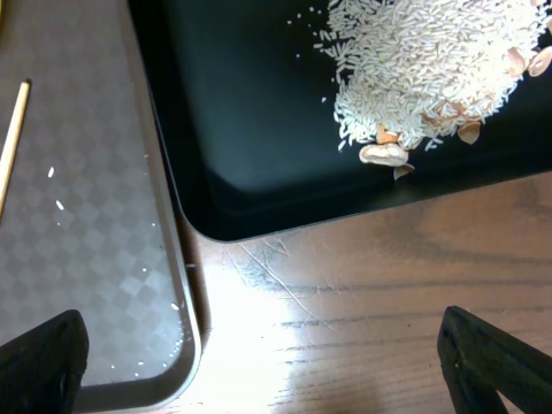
The point at (223, 263) is further than the point at (546, 389) by how much? 18.2 centimetres
Measure how far the point at (60, 131) and the point at (546, 389) are from each other. 26.3 centimetres
How far does the camera sit from the point at (46, 59)? 22.8 centimetres
The point at (429, 136) is how far from the camera? 22.6 centimetres
What's the distance from my viewpoint to the point at (60, 131)? 23.4 centimetres
Guess how far the point at (67, 206) is from the lens. 24.0 centimetres
What depth does the camera see the point at (329, 340) at? 25.2 centimetres
